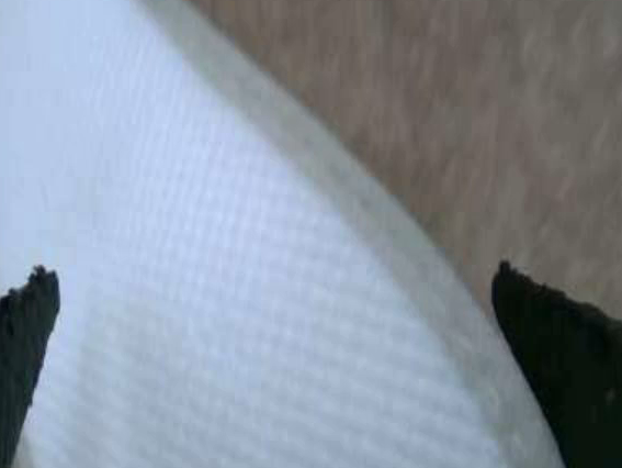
Who is nearer to the camera, the spot at (294, 45) or the spot at (574, 264)?
a. the spot at (294, 45)
b. the spot at (574, 264)
Answer:
b
The spot at (500, 118) is how far from the camera?
a. 17.6cm
b. 10.3cm
c. 51.5cm
d. 30.1cm
Answer:
a
what depth is the spot at (553, 187) at
a. 16.5cm
b. 27.8cm
Answer:
a
distance camera the spot at (535, 86)
a. 78.1cm
b. 18.0cm
c. 37.4cm
Answer:
b
Please tell me the depth of the spot at (449, 140) as seen from the camera.
a. 34.4cm
b. 17.5cm
c. 67.9cm
Answer:
b
What's the depth of the spot at (611, 176) in this frame?
a. 5.3cm
b. 9.4cm
c. 16.5cm
Answer:
c
